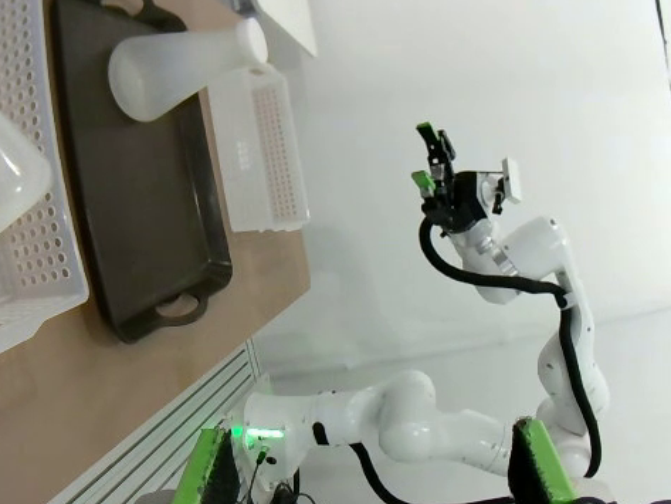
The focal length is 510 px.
what is distance of pixel column 636, row 56 to the camera
Tell me briefly.

Looks like 1.42 m.

How far does pixel column 67, row 359 lie from the point of view of this shot? Answer in a sentence.

It's roughly 0.42 m from the lens.

what is distance of pixel column 292, row 158 to the camera
Answer in a sentence.

It's roughly 0.97 m from the lens.

